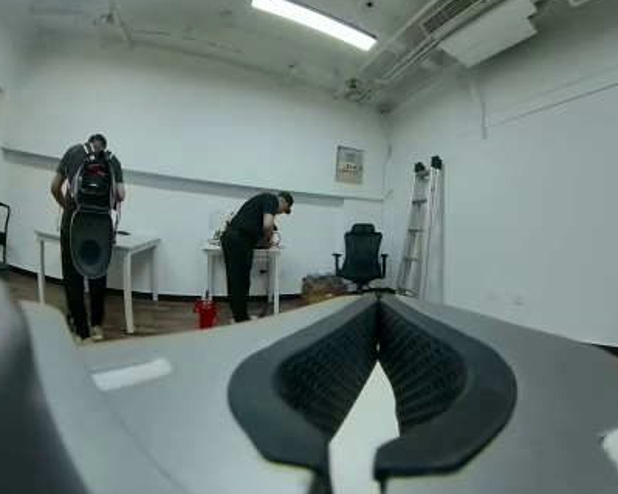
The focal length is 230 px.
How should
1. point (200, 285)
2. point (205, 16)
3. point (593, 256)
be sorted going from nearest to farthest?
point (593, 256)
point (205, 16)
point (200, 285)

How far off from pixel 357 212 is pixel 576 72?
2.858 m

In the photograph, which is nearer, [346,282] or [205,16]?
[205,16]

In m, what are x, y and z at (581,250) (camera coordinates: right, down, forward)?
(1.830, 0.170, 0.979)

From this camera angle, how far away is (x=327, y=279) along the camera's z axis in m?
2.909

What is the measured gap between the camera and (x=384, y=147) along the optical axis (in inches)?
120.51

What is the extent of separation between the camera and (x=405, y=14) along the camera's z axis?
1.395 meters

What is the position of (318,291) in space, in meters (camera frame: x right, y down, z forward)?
(0.097, 0.514, 2.810)

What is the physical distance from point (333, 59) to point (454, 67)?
1.449 metres

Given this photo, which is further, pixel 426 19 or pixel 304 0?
pixel 304 0

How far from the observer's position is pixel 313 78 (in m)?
2.475

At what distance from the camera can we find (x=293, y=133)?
8.926 ft

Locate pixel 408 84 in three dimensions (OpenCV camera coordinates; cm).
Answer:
(119.1, -208.1, 236.8)

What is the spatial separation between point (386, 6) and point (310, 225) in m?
2.558

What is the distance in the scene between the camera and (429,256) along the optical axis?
2.414 meters

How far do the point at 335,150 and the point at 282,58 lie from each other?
1.326 meters

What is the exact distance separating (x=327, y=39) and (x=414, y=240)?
8.069ft

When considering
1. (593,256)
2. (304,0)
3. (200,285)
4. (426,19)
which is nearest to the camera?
(593,256)

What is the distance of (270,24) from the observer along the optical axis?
1.787 meters

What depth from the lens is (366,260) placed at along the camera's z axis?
9.074 feet

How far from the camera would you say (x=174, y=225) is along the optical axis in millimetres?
2562

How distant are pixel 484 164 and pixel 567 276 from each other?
48.04 inches

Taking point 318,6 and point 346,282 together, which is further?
point 346,282
